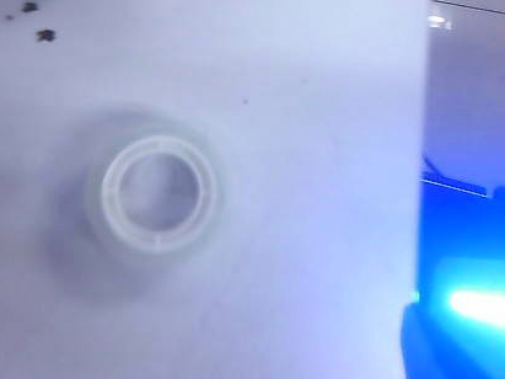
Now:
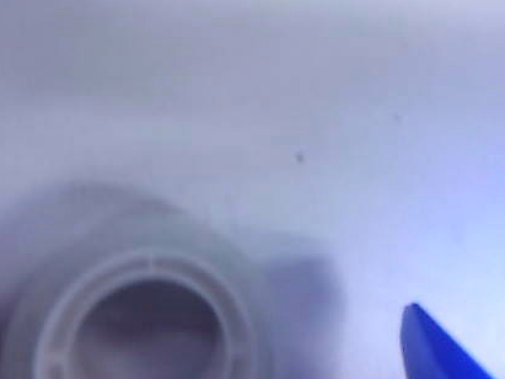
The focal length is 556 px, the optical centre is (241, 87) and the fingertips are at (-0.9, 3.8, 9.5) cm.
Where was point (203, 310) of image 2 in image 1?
[188, 172]
